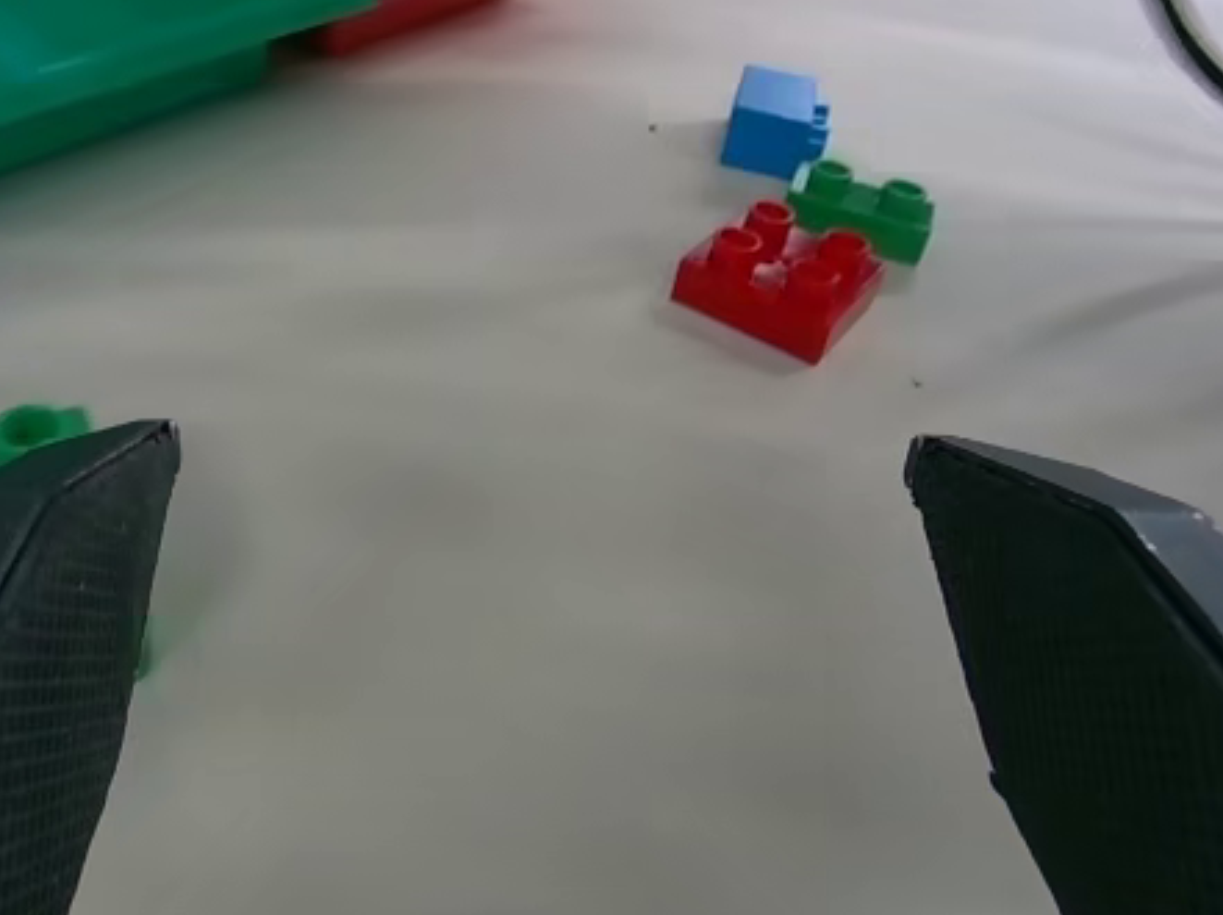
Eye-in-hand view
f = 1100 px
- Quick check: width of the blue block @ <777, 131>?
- 2.4 centimetres.
